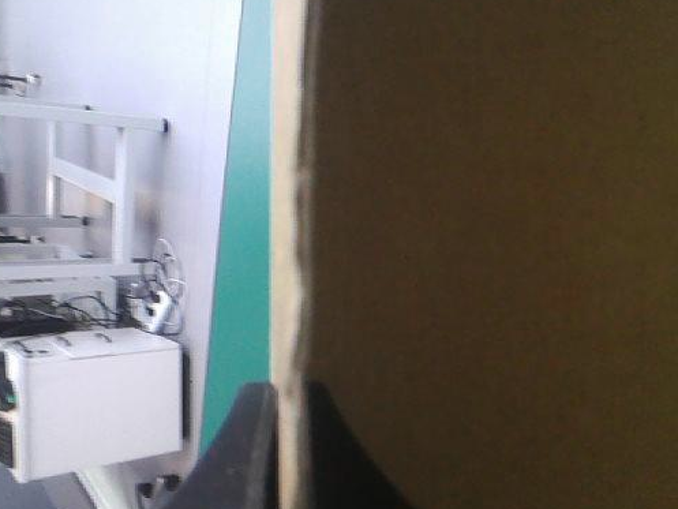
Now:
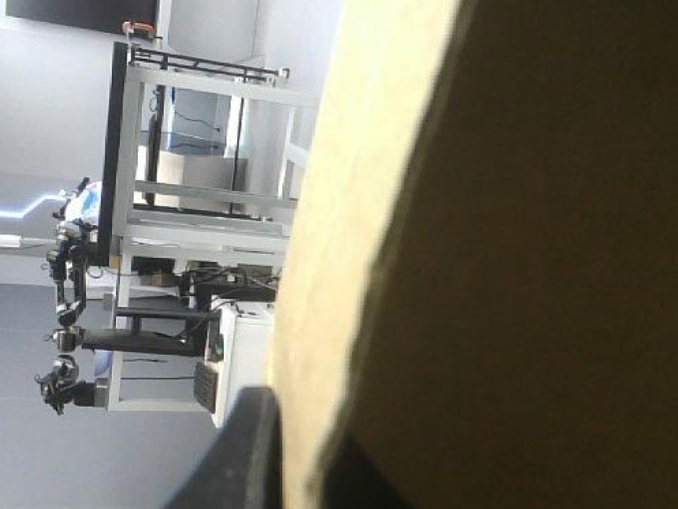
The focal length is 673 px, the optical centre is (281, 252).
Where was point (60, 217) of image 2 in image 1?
out of view
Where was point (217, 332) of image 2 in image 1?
[4, 378]
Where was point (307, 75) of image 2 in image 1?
[61, 81]
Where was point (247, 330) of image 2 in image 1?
[40, 371]
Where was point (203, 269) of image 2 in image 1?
out of view
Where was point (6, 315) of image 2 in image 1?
out of view
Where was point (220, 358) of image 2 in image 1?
[12, 406]
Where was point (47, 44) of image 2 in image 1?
out of view
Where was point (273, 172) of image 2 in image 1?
[38, 189]
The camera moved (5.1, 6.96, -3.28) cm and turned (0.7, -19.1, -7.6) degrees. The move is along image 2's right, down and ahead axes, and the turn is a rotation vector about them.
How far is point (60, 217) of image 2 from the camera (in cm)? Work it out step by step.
In image 1: out of view, so can't triangulate
Depth by eye ≈ 251.5 cm
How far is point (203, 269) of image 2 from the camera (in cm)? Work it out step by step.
In image 1: out of view, so can't triangulate
Depth by eye ≈ 310.8 cm
